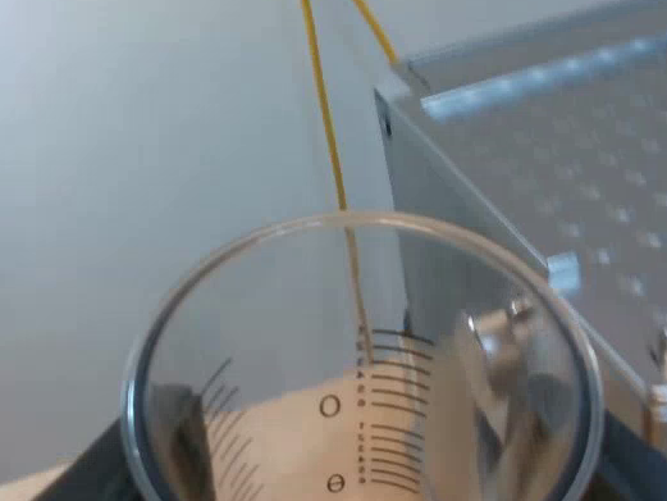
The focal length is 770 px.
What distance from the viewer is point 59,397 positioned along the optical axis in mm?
1139

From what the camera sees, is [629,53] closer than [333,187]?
Yes

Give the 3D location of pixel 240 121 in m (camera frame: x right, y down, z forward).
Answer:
(-0.125, -0.172, 1.039)

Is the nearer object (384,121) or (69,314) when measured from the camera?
(384,121)

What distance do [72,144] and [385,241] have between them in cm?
96.3

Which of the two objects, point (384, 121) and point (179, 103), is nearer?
point (384, 121)

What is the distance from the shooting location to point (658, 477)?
84 millimetres

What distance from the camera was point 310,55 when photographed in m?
1.030

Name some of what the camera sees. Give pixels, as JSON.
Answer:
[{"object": "clear measuring glass", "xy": [361, 426]}]

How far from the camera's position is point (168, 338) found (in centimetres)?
9.7

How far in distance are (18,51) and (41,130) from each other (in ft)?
0.319

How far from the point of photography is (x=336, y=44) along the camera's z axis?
1.014 m

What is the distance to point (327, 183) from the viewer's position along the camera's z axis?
43.37 inches

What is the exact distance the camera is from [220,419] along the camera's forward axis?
0.370ft

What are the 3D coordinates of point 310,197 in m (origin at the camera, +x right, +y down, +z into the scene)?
(-0.033, -0.075, 1.101)

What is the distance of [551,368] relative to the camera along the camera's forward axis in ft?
0.323

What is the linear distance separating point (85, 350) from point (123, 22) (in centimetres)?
46.0

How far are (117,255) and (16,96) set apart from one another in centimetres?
24.1
